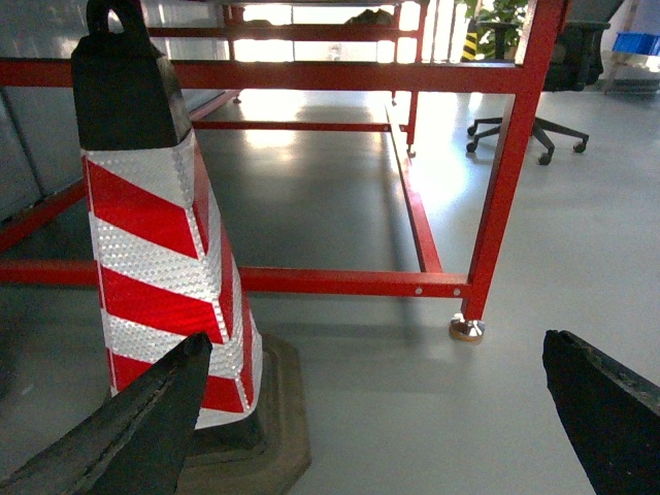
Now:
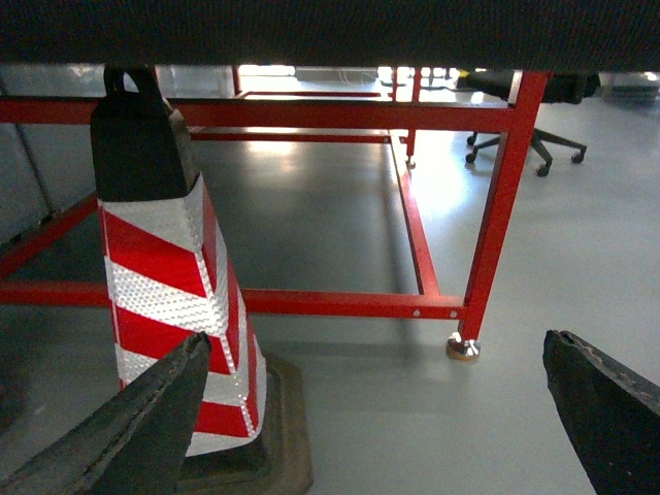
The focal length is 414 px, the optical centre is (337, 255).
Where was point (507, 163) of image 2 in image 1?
[513, 131]
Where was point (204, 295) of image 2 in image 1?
[195, 256]
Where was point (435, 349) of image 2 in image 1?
[438, 330]
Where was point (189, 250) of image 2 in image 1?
[178, 205]
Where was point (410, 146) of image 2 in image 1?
[411, 135]
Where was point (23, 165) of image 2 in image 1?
[13, 145]
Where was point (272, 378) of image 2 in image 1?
[269, 358]
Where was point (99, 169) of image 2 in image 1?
[82, 114]
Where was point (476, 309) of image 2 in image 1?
[480, 288]
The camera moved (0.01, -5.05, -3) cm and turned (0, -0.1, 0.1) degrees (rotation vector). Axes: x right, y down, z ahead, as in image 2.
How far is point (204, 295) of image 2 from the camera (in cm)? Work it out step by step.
In image 1: (195, 256)
Lens distortion: small
Without the rotation = (195, 256) rotated by (0, 0.1, -0.1) degrees = (196, 256)
Disparity in y = 256 - 295 = -39 px
Pixels from centre = 256 - 255 = 1 px
Depth = (focal length · move down - pixels from centre · move ahead) / disparity = (414 · (-5.05) - 1 · (-3)) / (-39) = (-2090.7 - (-3)) / (-39) = -2087.7 / (-39) = 53.5 cm
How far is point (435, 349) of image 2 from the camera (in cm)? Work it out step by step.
In image 1: (438, 330)
Lens distortion: small
Without the rotation = (438, 330) rotated by (0, 0.1, -0.1) degrees = (439, 330)
Disparity in y = 330 - 349 = -19 px
Pixels from centre = 330 - 255 = 75 px
Depth = (focal length · move down - pixels from centre · move ahead) / disparity = (414 · (-5.05) - 75 · (-3)) / (-19) = (-2090.7 - (-225)) / (-19) = -1865.7 / (-19) = 98.2 cm
